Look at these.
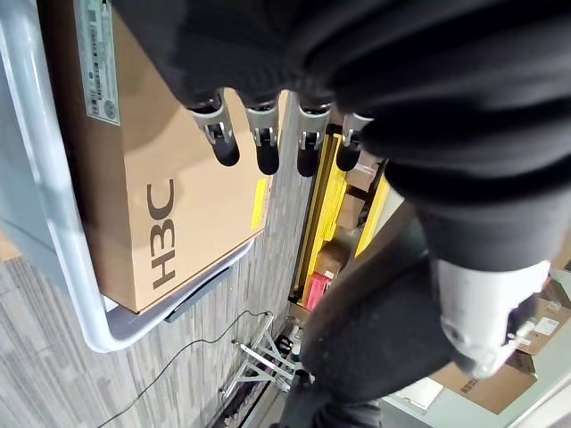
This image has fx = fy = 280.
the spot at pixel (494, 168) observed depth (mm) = 73
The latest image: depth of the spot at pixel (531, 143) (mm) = 68
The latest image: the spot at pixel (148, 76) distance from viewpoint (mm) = 245
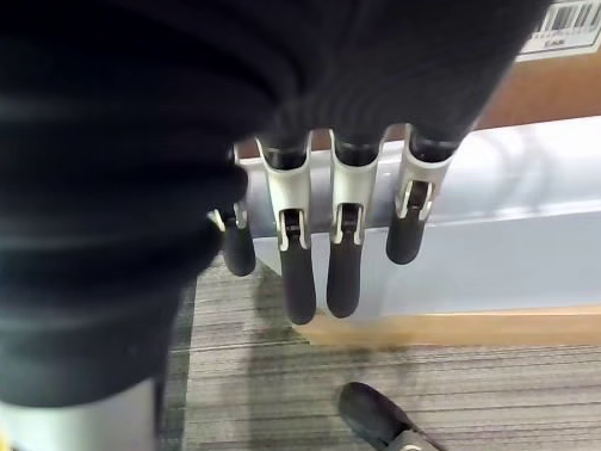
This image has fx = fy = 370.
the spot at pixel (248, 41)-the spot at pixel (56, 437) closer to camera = spot at pixel (248, 41)
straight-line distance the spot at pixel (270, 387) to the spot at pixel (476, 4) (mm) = 612
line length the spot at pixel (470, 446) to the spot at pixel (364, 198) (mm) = 539
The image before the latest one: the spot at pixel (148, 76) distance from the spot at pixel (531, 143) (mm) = 280
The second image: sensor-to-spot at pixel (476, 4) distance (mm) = 70
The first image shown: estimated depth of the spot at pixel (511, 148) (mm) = 69
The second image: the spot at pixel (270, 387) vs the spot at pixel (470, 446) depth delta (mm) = 91
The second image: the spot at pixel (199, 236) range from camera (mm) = 78
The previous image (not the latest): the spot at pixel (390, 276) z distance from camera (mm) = 162
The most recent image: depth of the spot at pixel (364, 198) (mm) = 128
